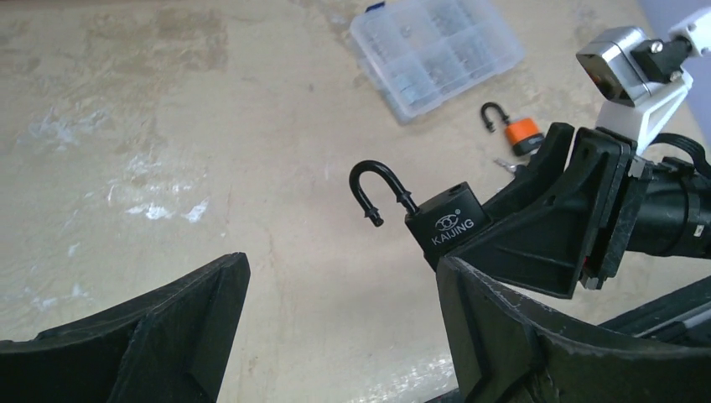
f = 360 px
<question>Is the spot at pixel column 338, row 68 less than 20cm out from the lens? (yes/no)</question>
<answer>No.</answer>
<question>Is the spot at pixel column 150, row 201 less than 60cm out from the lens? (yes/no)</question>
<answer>Yes.</answer>
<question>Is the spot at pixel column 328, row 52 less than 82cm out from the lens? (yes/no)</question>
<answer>Yes.</answer>
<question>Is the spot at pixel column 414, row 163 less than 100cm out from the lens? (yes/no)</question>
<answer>Yes.</answer>
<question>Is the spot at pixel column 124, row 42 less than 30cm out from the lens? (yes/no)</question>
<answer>No.</answer>
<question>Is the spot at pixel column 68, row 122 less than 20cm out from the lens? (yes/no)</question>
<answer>No.</answer>
